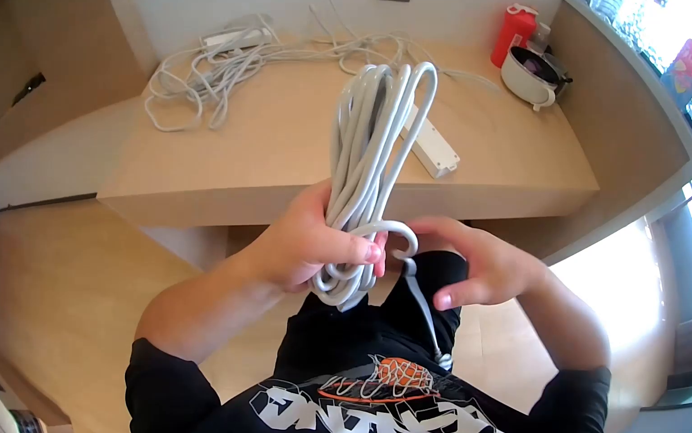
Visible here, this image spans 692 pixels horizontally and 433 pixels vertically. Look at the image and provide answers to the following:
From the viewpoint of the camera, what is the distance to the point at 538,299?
0.24 meters

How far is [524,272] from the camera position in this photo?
0.23 m

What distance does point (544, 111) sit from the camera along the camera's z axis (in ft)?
1.80

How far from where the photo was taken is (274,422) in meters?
0.20

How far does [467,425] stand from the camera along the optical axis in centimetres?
20.2

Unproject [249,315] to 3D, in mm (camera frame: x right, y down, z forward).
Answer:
(-93, 94, 243)

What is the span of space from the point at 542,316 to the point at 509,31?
2.286ft

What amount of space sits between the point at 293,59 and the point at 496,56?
1.834 feet

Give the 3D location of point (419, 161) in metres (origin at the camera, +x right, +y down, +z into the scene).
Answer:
(0.122, -0.092, 0.445)

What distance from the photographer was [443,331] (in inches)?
21.07

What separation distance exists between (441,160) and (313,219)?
293mm

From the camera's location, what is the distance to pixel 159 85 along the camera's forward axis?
47.7cm

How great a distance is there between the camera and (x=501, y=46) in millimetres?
572

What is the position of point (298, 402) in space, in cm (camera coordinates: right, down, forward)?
(-5.1, 19.7, 24.3)

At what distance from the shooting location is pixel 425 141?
0.44 meters

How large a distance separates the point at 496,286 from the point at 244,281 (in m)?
0.22
